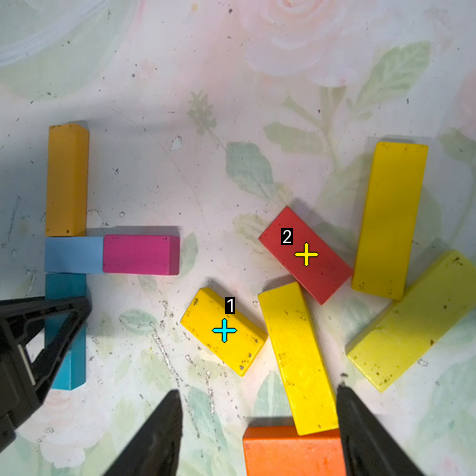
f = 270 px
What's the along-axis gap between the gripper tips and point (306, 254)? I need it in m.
0.094
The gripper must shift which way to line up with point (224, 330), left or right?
left
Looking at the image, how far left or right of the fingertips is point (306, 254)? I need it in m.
right 0.036
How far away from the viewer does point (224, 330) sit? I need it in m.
0.190
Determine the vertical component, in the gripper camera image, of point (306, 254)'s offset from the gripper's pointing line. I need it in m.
up 0.003
